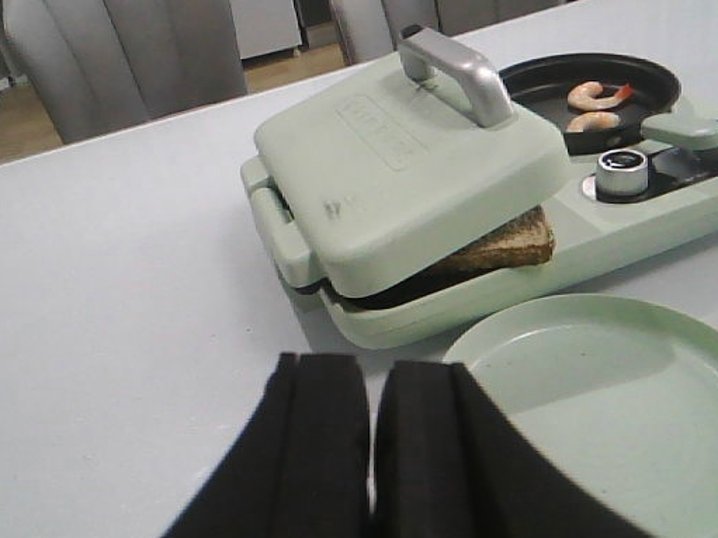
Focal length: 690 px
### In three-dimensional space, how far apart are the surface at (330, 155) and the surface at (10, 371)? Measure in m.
0.285

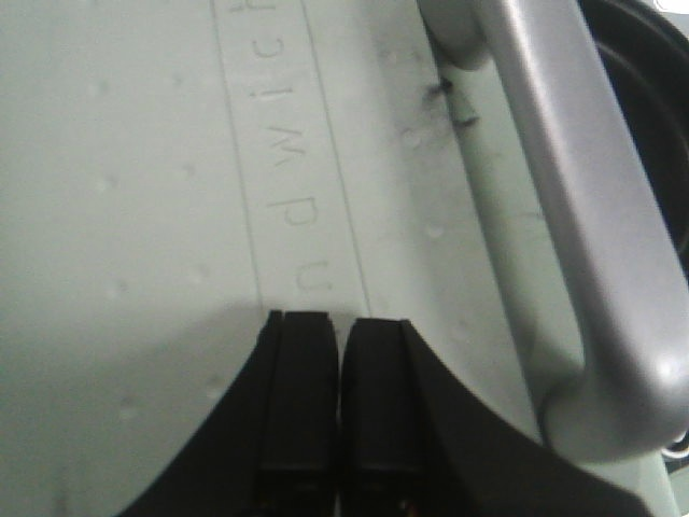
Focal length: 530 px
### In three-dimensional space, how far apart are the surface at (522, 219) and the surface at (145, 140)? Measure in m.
0.100

